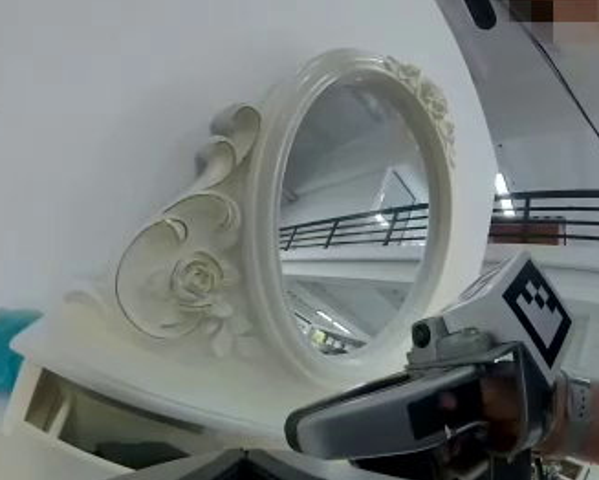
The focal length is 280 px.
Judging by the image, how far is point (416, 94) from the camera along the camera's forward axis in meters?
0.606

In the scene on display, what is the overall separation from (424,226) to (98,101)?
0.700 m

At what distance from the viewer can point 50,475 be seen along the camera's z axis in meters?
0.057

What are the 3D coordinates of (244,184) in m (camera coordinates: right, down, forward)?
(-0.066, -0.071, 0.347)

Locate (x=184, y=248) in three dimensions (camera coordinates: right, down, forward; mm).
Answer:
(-129, 5, 297)

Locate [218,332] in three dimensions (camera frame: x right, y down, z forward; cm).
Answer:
(-9.8, 11.2, 31.5)

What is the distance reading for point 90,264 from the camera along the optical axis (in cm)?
25.5

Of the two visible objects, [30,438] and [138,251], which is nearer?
[30,438]

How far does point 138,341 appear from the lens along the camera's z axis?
0.252 metres

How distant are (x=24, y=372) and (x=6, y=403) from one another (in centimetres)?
8.6

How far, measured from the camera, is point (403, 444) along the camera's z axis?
0.109 meters

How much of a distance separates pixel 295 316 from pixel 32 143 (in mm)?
397

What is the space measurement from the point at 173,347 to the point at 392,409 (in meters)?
0.253

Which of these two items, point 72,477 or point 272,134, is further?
point 272,134

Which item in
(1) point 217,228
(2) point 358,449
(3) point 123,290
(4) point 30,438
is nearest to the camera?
(4) point 30,438

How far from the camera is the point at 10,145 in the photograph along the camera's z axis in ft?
0.706

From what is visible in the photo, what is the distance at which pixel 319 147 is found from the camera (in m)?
0.486

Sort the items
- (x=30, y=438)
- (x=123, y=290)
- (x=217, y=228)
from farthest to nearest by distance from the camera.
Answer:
(x=217, y=228)
(x=123, y=290)
(x=30, y=438)

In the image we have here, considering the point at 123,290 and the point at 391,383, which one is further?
the point at 123,290

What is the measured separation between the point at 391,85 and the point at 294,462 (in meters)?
0.665

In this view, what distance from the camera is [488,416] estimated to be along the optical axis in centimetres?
12.3

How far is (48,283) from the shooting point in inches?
8.79

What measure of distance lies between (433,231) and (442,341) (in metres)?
0.575
